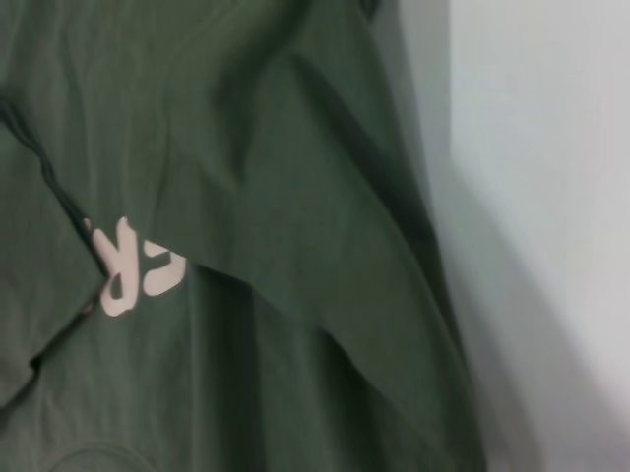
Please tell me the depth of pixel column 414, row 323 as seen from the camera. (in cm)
19.7 centimetres
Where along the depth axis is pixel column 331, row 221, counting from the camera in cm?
21.7 centimetres
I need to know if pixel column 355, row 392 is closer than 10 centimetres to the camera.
no
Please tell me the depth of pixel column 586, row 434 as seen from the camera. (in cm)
18.3 centimetres
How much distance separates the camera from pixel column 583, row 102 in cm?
19.0 centimetres
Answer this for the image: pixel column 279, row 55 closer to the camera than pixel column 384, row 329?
no
